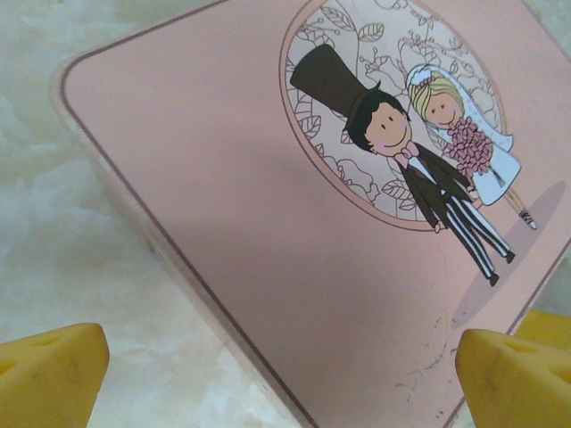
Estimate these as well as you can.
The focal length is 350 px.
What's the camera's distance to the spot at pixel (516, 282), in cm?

14.7 centimetres

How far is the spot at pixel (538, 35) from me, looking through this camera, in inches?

7.7 inches

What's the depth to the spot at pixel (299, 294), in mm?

115 millimetres

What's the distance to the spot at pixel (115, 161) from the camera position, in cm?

10.5 centimetres

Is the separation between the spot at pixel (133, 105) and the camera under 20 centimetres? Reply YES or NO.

YES

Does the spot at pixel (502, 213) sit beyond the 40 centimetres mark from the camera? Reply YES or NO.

NO

